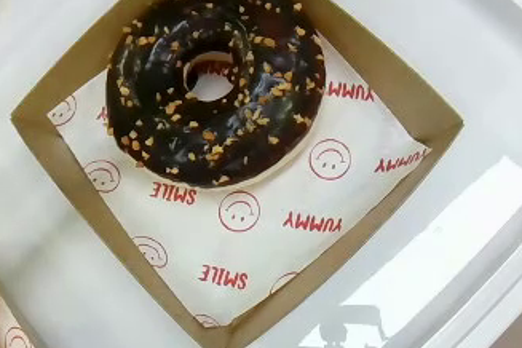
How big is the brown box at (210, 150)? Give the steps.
Real size ≈ 13.8 cm
Endpoints: (111, 250), (347, 14)
Size in pixels = √((347 - 111)² + (250 - 14)²) = 334 px
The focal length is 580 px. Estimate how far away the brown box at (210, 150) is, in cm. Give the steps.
Depth = focal length × real size / size in pixels = 580 × 13.8 / 334 = 24.0 cm
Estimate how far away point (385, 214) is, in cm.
22.0
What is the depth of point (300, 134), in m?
0.22
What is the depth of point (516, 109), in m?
0.22
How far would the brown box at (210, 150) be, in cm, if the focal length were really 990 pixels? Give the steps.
Depth = focal length × real size / size in pixels = 990 × 13.8 / 334 = 40.9 cm
